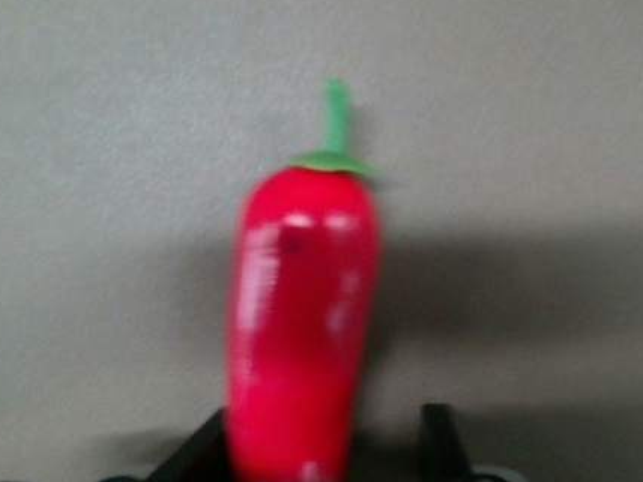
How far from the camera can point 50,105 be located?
0.493 ft

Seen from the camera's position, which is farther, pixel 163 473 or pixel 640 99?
pixel 640 99

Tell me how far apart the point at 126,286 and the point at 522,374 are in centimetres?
10.5

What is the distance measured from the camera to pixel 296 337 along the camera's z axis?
0.418 feet

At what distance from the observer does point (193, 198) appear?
5.89 inches

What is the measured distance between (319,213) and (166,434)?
74mm

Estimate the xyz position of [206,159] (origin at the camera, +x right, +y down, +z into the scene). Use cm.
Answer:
(-2.9, -2.1, 14.9)

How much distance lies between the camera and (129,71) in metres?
0.149

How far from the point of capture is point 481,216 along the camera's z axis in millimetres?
150

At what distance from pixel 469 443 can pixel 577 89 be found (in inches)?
3.86

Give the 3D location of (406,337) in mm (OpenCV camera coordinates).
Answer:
(22, 25, 152)

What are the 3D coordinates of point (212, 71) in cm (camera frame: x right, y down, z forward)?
(-2.7, -4.3, 14.8)

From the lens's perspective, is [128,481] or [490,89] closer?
[128,481]

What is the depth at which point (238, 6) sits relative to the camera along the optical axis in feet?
0.483

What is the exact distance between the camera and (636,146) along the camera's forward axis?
14.7cm

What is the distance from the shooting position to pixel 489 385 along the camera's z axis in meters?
0.153

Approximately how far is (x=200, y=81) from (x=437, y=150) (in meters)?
0.063

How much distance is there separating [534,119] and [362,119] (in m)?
0.045

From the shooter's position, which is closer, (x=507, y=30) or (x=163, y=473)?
(x=163, y=473)

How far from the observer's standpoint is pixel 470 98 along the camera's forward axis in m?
0.148

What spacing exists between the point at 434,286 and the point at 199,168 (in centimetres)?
6.8
